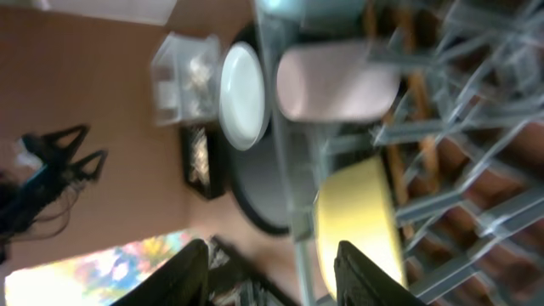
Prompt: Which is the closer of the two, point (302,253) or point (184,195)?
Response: point (302,253)

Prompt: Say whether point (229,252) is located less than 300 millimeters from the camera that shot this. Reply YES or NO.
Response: NO

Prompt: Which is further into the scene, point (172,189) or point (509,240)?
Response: point (172,189)

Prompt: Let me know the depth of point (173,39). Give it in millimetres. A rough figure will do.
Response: 609

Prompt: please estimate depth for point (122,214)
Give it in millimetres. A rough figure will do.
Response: 998

